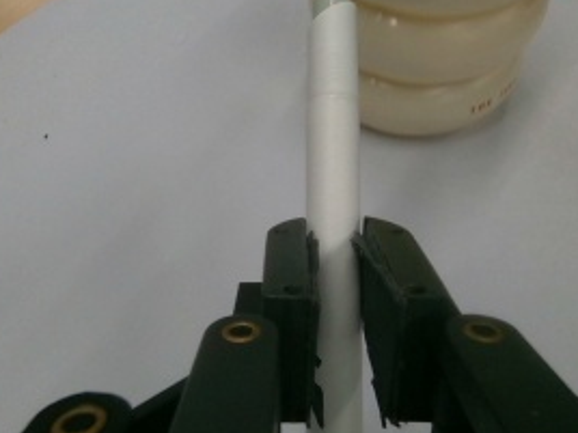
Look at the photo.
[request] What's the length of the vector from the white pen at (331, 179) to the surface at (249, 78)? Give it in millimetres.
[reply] Estimated: 181 millimetres.
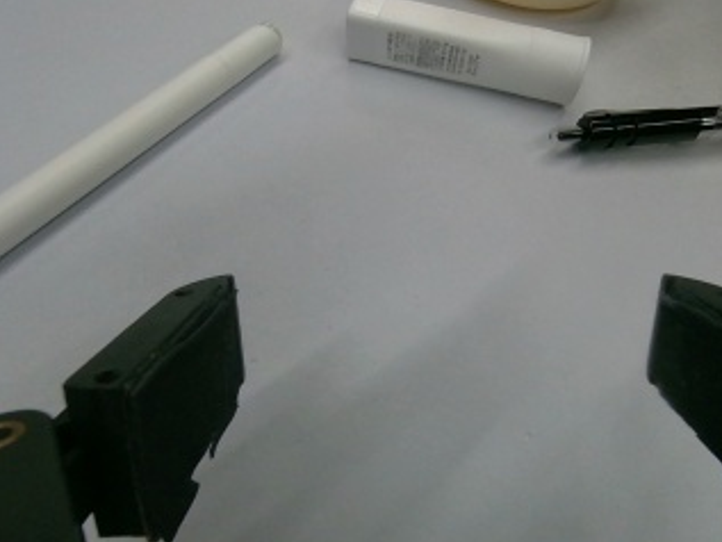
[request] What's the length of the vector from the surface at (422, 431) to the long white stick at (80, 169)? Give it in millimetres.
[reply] Estimated: 123 millimetres.
